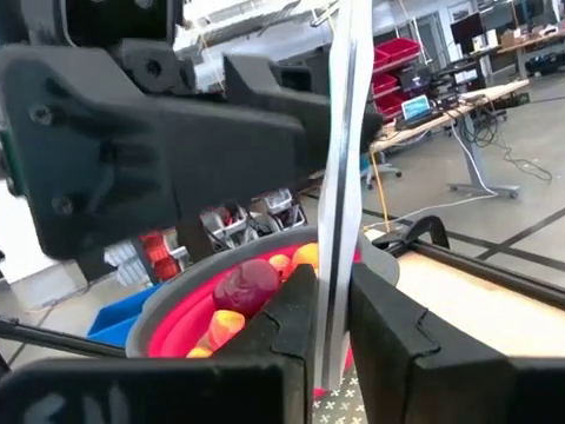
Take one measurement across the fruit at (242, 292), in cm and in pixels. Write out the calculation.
Actual span ≈ 4.9 cm
Edge pixels: (226, 309), (271, 265)
Apparent span = √((271 - 226)² + (309 - 265)²) = 63 px
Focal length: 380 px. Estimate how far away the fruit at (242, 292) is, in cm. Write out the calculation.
Depth = focal length × actual span / apparent span = 380 × 4.9 / 63 = 29.6 cm
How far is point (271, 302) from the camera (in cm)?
7.9
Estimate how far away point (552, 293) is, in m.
0.481
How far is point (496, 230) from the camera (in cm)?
249.9
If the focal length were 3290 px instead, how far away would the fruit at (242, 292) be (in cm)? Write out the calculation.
Depth = focal length × actual span / apparent span = 3290 × 4.9 / 63 = 255.9 cm
